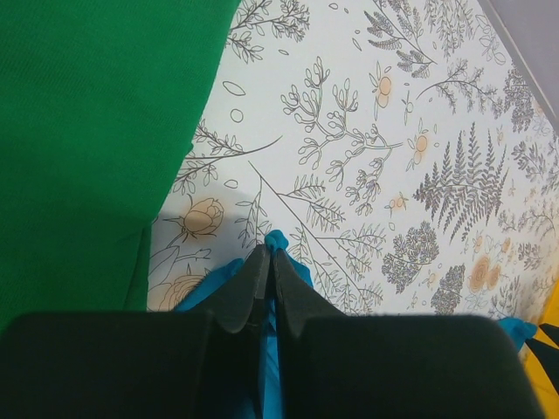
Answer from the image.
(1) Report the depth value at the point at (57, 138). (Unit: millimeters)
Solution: approx. 97mm
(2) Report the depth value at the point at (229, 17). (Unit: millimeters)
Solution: approx. 116mm
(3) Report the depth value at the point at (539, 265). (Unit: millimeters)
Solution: approx. 466mm
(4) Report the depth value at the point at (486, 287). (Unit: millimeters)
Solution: approx. 370mm
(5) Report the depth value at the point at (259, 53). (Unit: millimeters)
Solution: approx. 151mm
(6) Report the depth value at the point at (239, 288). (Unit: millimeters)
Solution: approx. 94mm
